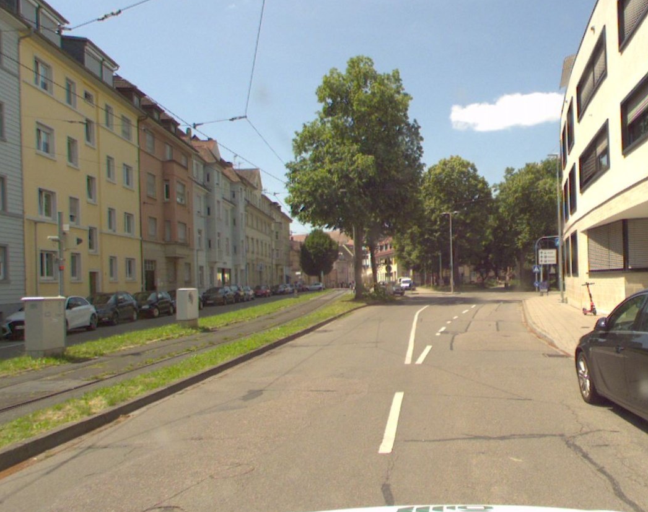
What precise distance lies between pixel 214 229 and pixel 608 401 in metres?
56.9

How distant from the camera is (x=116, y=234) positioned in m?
40.5

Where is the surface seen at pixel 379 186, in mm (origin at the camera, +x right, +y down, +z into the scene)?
(4112, -4645, 41224)

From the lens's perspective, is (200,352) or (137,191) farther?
(137,191)

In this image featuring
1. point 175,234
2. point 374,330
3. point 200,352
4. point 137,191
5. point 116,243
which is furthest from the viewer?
point 175,234

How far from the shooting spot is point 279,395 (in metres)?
8.72

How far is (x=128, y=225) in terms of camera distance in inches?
1709

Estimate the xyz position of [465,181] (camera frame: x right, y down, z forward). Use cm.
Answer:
(1883, -962, 7658)

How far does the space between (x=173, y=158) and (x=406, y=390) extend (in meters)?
47.2

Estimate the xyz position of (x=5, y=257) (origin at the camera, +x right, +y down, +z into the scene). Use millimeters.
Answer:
(-13167, 139, 28817)

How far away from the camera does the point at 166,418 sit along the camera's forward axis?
25.6 feet

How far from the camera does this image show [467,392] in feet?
26.0

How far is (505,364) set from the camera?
1042 cm

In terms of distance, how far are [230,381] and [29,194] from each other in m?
24.1

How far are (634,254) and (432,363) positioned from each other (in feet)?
38.6

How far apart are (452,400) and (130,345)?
12369 millimetres

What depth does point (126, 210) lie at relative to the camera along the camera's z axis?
42.6 metres

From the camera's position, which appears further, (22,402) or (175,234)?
(175,234)

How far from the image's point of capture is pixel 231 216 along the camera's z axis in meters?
73.3

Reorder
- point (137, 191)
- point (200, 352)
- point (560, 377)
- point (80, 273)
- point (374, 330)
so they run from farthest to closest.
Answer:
point (137, 191)
point (80, 273)
point (374, 330)
point (200, 352)
point (560, 377)

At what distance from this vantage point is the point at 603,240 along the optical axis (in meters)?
21.4

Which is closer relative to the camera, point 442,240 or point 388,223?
point 388,223

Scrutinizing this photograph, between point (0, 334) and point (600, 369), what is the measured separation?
23695 millimetres
